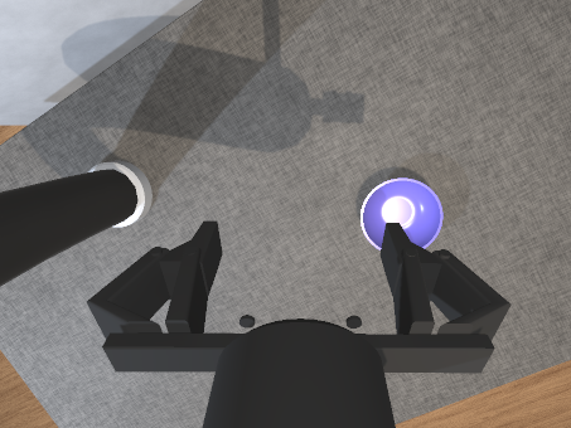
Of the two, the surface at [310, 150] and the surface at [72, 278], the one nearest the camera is the surface at [310, 150].
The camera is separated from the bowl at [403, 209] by 39.0 cm.
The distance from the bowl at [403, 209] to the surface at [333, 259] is 11.5 cm.
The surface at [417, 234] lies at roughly 38.7 cm from the camera.
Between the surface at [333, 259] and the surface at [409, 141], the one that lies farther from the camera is the surface at [333, 259].
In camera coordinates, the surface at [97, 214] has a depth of 36.2 cm.
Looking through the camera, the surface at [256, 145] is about 40.4 cm away.
